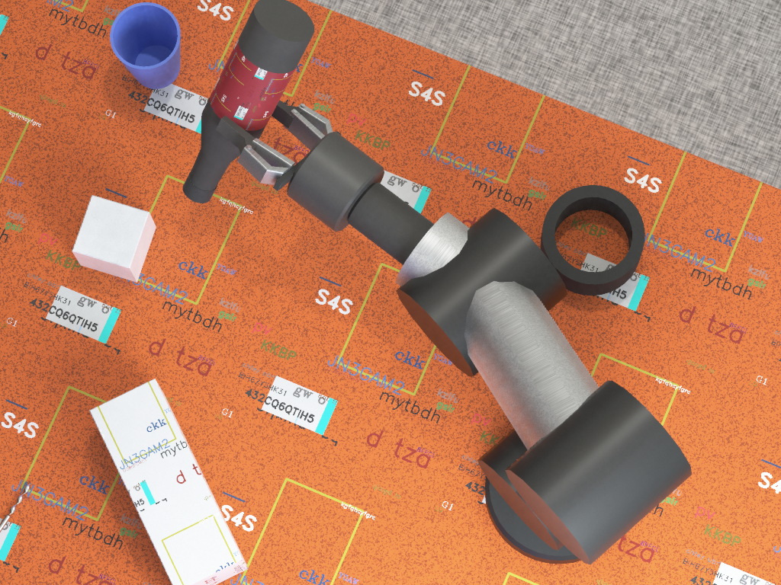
Guess how far the cup located at column 148, row 43 is from the lens.
[A] 5.99 m
[B] 2.49 m
[C] 3.86 m
B
From where this photo was taken, how far away is the surface at column 59, row 149?
[A] 2.48 m
[B] 0.75 m
[C] 1.36 m
[D] 4.51 m
A
Checking: how far is the box located at column 168, row 487 from my camera right now?
[A] 10.58 m
[B] 4.96 m
[C] 2.32 m
C
Does the bottle located at column 249, row 87 lie beyond 0.9 m of the camera?
[A] Yes
[B] No
A
Under 5 m from the camera, the surface at column 545, row 286?
[A] Yes
[B] No
A
Can you tell how far the surface at column 504, row 387 is from the camera?
[A] 1.02 m
[B] 2.17 m
[C] 0.48 m
[D] 4.62 m
B
